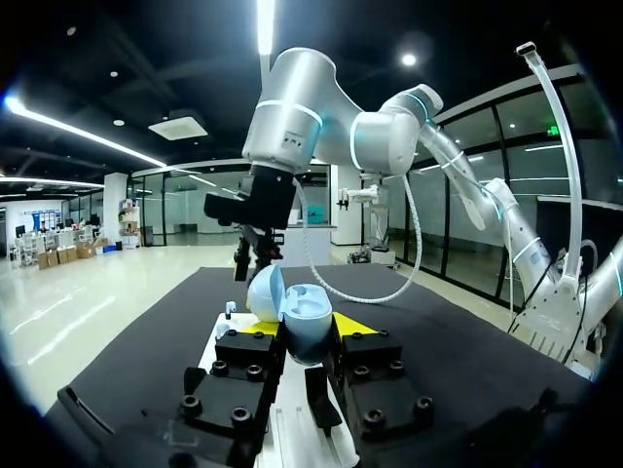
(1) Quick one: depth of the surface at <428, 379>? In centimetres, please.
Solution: 17.1
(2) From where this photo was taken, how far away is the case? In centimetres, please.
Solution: 10.7
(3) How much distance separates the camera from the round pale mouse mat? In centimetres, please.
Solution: No round pale mouse mat in this image.
